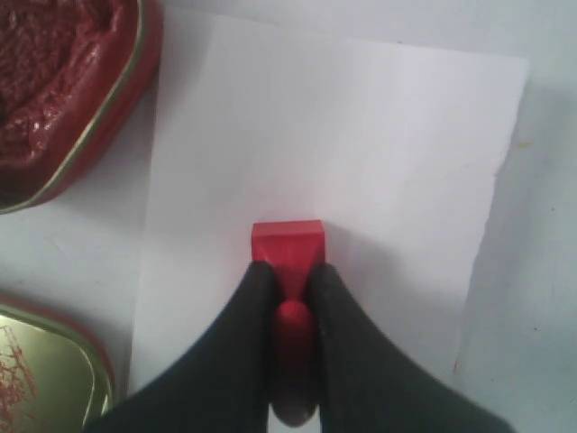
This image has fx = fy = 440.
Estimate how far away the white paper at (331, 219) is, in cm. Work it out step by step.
Physical size: about 9.9 cm
Opposite edges: (148, 200), (482, 236)
Apparent size = sqrt((482 - 148)^2 + (236 - 200)^2) = 336 px
Depth = focal length * physical size / apparent size = 440 * 9.9 / 336 = 13.0 cm
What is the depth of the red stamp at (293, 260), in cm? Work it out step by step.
Physical size: about 1.9 cm
Opposite edges: (252, 260), (324, 260)
Apparent size = 324 - 252 = 72 px
Depth = focal length * physical size / apparent size = 440 * 1.9 / 72 = 11.6 cm
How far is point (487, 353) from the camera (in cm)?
14.1
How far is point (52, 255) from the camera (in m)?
0.132
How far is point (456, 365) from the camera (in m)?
0.141
